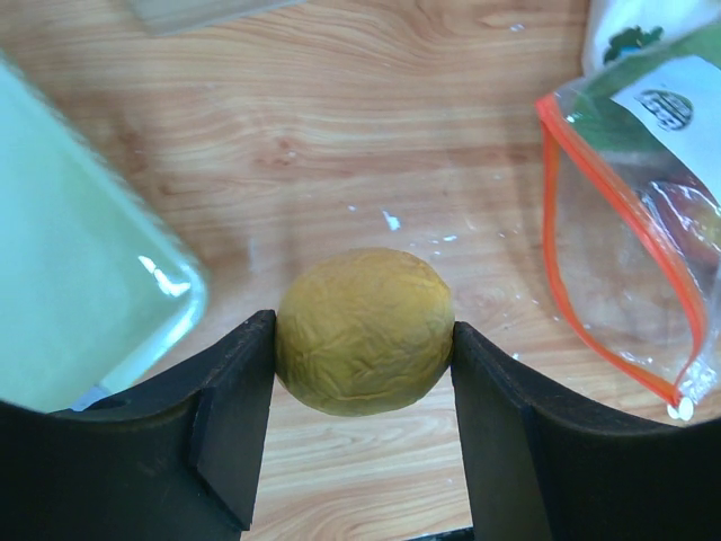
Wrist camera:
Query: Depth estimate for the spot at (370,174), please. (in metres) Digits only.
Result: 0.290
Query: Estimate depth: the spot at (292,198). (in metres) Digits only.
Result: 0.283
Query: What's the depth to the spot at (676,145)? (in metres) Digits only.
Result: 0.206
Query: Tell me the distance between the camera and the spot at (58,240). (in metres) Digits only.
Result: 0.258
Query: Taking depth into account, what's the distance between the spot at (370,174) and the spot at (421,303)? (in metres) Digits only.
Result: 0.179
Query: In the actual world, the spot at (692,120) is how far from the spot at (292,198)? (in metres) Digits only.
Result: 0.219
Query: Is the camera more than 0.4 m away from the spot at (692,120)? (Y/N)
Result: N
